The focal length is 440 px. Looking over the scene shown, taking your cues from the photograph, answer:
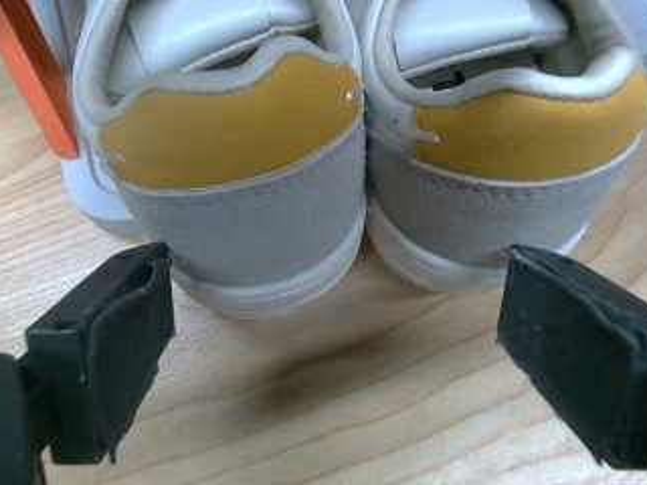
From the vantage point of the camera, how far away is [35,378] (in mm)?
60

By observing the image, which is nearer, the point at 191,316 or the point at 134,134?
the point at 134,134

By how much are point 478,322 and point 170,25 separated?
0.12m

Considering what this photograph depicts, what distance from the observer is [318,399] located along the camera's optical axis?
0.13m

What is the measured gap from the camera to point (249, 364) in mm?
132

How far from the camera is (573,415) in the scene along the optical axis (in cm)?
7.6

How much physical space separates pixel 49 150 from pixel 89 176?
0.03 m

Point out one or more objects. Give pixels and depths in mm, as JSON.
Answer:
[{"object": "box", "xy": [29, 69], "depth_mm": 126}]

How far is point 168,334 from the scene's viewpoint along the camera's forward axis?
0.280 feet

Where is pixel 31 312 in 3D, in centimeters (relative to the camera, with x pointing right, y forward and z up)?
(-9.4, 13.4, -2.2)

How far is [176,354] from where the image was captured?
0.433 feet

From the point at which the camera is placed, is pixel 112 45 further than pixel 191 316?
No

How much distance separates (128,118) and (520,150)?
68 mm

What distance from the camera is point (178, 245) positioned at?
0.08m

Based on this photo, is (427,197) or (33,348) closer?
(33,348)

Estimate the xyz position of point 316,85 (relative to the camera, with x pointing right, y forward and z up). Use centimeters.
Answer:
(-0.1, 7.1, 2.5)

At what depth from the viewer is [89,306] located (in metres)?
0.07

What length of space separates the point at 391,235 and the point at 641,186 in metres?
0.11
